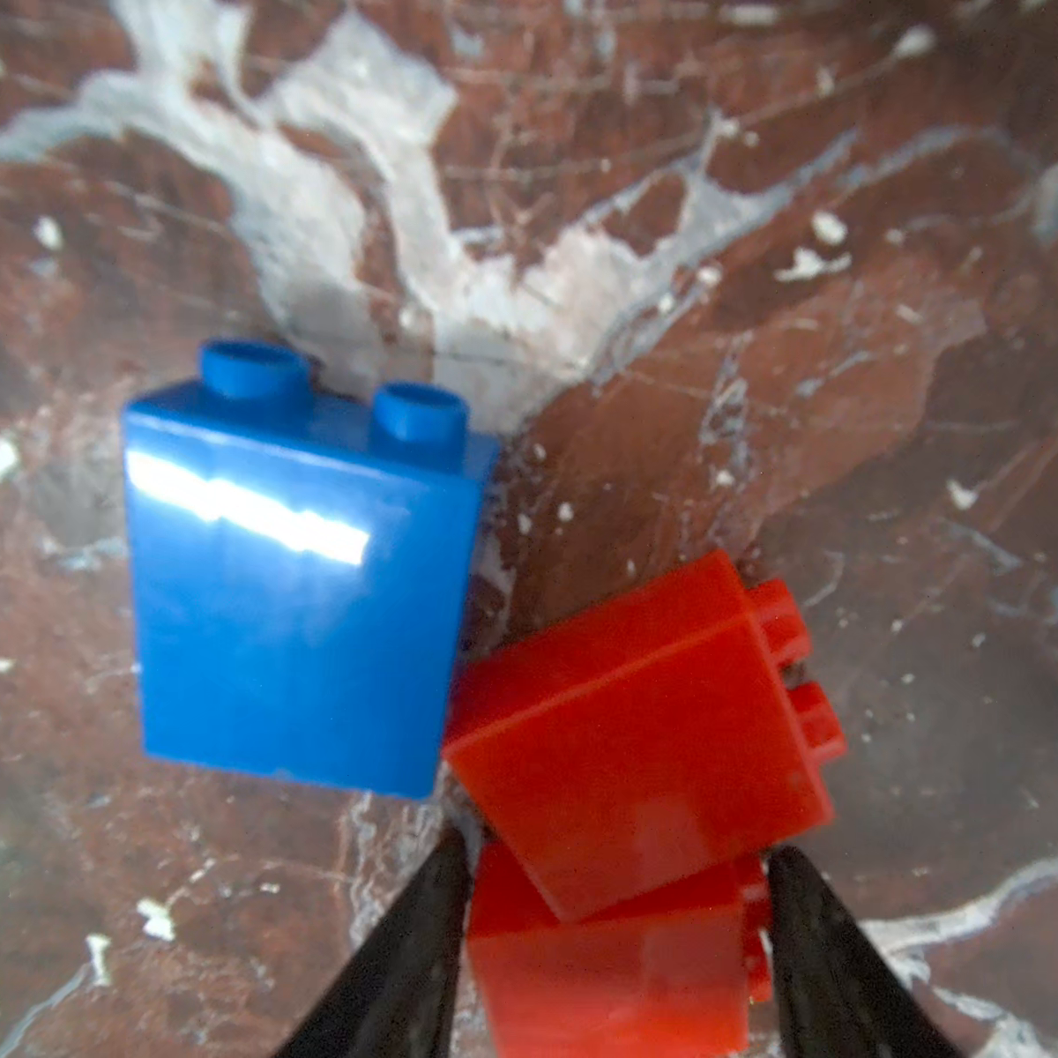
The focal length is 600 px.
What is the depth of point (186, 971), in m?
0.103
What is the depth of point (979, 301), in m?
0.067
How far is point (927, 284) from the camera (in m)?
0.066
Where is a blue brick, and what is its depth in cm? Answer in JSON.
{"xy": [304, 501], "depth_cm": 5.5}
